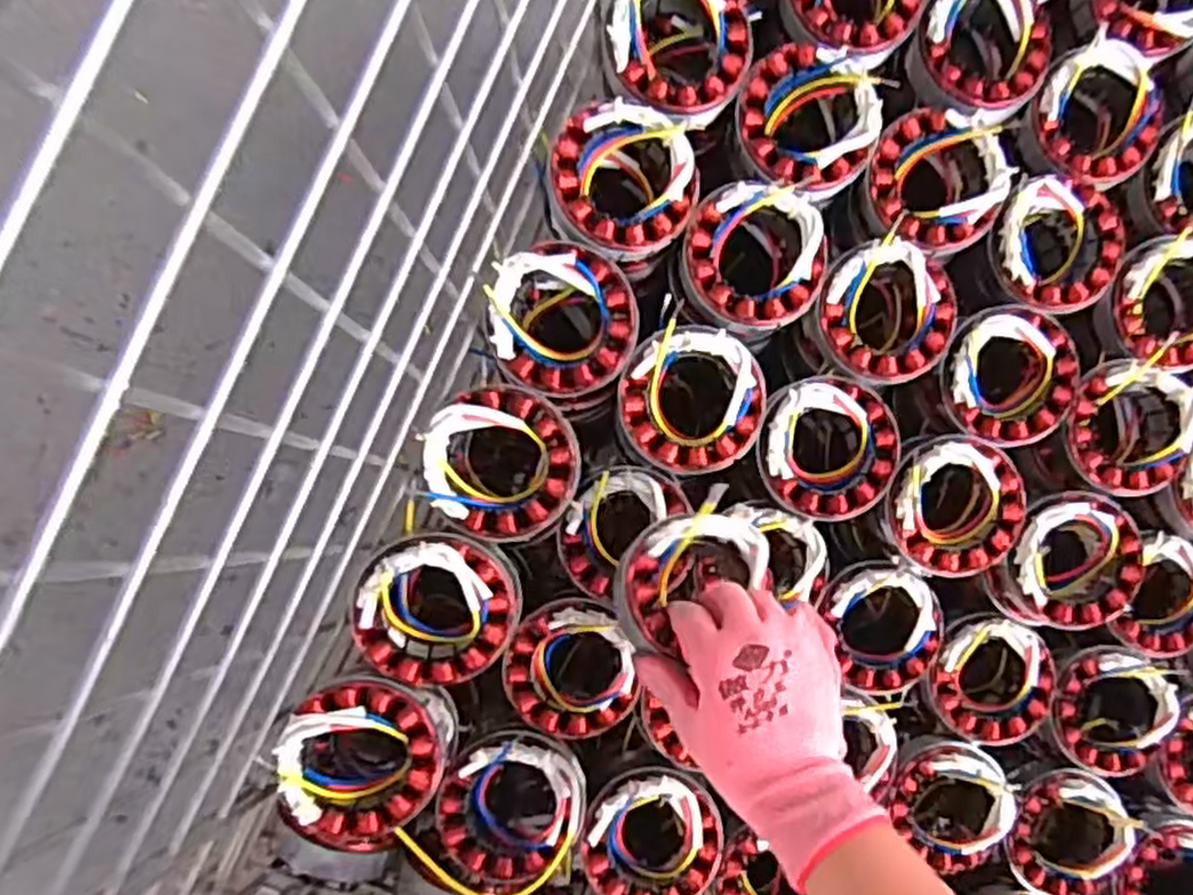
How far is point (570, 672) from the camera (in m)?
0.523
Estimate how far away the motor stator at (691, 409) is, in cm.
51.7
